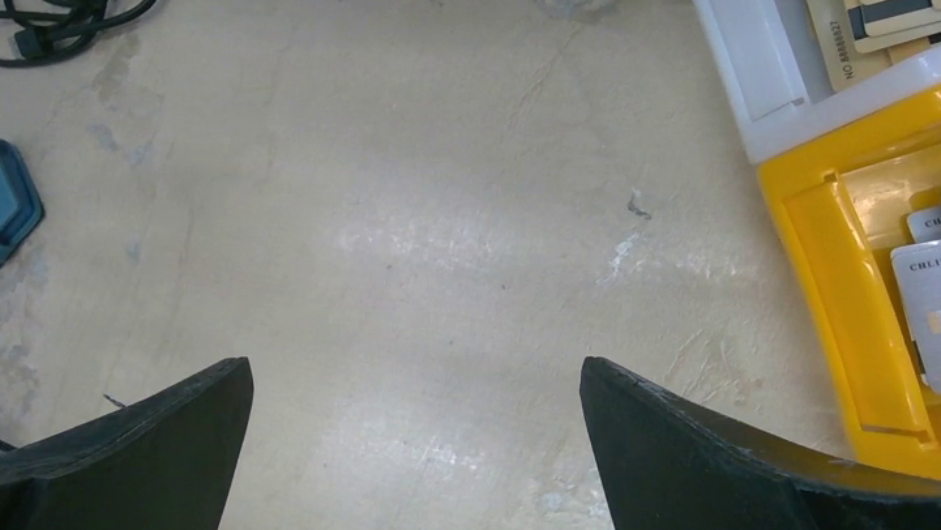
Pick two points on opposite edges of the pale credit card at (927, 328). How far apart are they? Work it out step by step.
True size ≈ 5.4 cm
Endpoints: (927, 242), (927, 383)
Size in the image = 383 - 242 = 141 px
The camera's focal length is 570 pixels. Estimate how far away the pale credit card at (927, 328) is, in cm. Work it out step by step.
Distance = focal length * true size / size in the image = 570 * 5.4 / 141 = 21.8 cm
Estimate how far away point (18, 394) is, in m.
0.459
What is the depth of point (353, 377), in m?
0.334
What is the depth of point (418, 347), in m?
0.318
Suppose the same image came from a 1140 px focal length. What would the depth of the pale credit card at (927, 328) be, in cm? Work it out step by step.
Distance = focal length * true size / size in the image = 1140 * 5.4 / 141 = 43.7 cm
